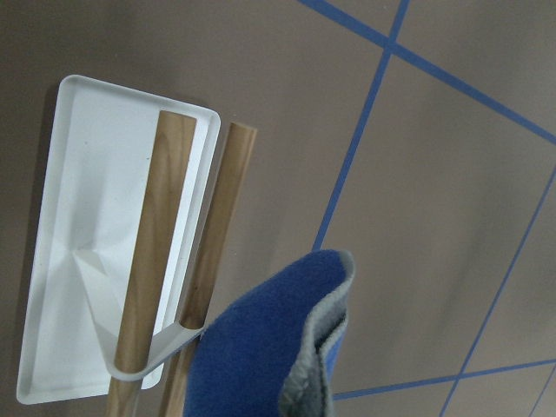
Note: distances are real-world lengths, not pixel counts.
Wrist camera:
Based on this photo, what's the distance between pixel (x=113, y=192) and pixel (x=446, y=98)?
34.2 cm.

Estimate the distance that separates pixel (x=487, y=234) and the rods @ (x=156, y=260).
51.3 cm.

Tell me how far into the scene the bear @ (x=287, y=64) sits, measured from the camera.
I don't see the bear anywhere in the frame.

